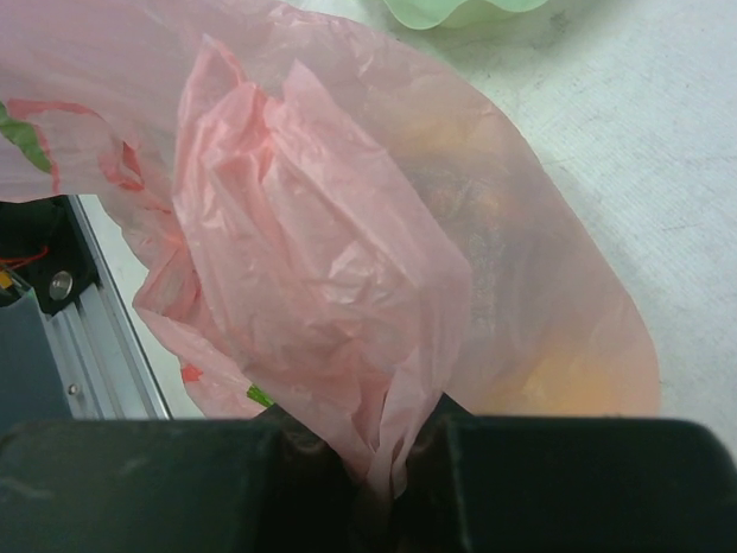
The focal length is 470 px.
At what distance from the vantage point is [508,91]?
0.36m

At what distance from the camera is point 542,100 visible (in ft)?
1.13

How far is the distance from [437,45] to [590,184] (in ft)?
0.58

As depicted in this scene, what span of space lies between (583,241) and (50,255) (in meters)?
0.50

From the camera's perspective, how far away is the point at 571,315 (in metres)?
0.28

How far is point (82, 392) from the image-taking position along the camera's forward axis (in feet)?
1.40

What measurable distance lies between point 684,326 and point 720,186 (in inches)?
3.66

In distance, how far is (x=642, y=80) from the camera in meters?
0.32

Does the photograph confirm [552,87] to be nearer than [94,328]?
Yes

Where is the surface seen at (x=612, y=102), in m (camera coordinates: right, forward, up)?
(0.173, 0.326, 0.123)

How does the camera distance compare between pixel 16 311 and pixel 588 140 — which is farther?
pixel 16 311

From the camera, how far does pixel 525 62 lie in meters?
0.36

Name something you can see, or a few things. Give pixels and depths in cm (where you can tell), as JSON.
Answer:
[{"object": "orange fruit", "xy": [563, 374], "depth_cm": 27.3}, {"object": "bag", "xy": [337, 279]}]

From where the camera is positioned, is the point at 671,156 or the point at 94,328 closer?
the point at 671,156

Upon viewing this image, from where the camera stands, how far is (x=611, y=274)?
11.64 inches

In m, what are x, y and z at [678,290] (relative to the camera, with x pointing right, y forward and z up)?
(0.189, 0.282, -0.008)

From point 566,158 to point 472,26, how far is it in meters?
0.15

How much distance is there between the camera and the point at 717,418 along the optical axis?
0.847 ft
